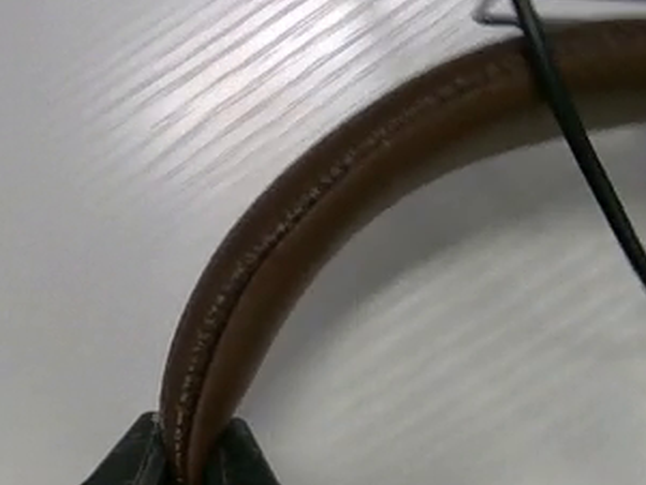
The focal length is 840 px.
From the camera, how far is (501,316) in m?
0.172

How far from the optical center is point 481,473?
0.558 feet

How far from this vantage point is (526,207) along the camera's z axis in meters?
0.174

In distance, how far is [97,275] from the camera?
0.172 metres

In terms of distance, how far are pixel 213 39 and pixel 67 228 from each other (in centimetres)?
4.9

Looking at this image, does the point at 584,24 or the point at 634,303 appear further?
the point at 634,303

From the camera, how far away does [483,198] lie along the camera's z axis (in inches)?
6.84

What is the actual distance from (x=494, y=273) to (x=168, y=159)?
0.070 metres

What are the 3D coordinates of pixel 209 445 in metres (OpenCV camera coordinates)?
(-0.017, 0.030, 0.120)

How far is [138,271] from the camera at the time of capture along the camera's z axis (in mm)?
172

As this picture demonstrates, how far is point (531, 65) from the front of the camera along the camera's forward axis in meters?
0.126

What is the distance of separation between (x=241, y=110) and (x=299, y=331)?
4.6 cm

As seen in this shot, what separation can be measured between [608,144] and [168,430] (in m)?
0.106

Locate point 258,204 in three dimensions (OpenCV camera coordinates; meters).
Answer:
(-0.010, -0.005, 0.128)

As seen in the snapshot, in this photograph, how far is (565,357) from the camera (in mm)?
172

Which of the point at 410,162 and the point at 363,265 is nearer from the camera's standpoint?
the point at 410,162
